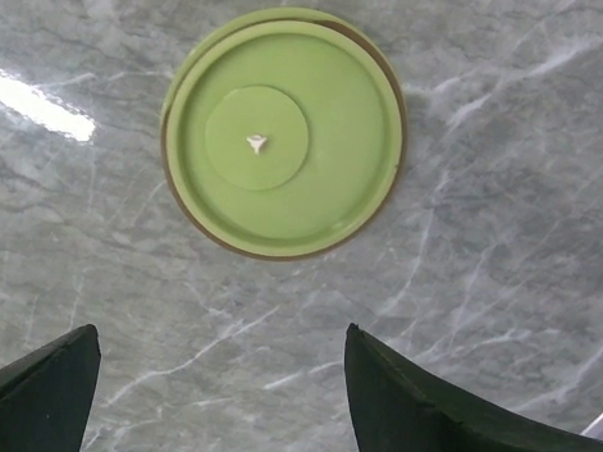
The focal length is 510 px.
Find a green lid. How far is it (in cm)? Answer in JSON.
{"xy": [284, 124], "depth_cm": 22.5}
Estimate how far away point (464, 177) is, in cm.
24.3
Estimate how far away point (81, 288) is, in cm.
28.3
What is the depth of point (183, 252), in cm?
27.0
